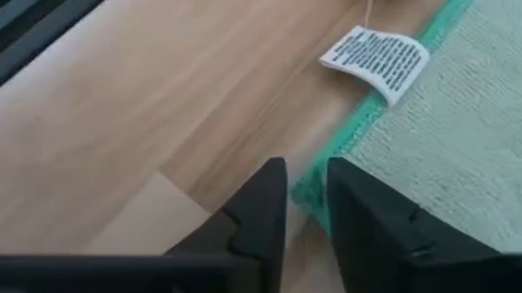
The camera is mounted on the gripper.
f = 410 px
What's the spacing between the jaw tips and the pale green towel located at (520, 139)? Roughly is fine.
83 millimetres

